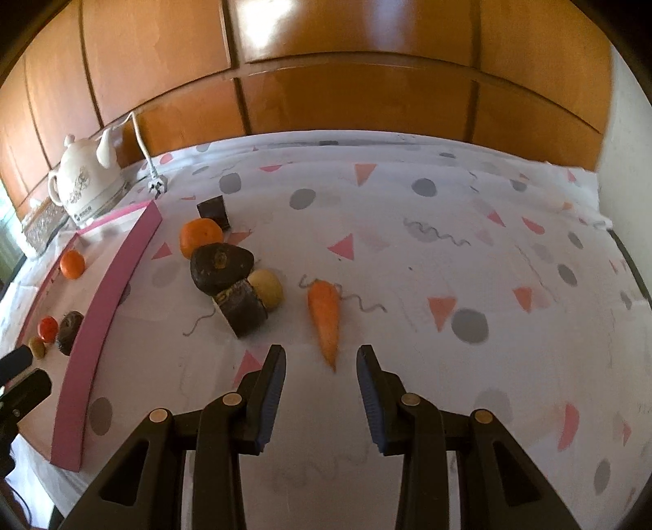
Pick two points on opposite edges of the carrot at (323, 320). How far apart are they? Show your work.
Physical size: about 4.9 cm
Edge pixels: (323, 281), (323, 356)
Apparent size = 356 - 281 = 75 px
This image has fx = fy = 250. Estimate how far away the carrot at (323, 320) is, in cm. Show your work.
Depth = focal length * physical size / apparent size = 250 * 4.9 / 75 = 16.3 cm
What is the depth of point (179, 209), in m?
0.271
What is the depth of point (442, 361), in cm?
13.8
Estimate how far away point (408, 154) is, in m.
0.317
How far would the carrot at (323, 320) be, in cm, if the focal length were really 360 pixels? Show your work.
Depth = focal length * physical size / apparent size = 360 * 4.9 / 75 = 23.5 cm
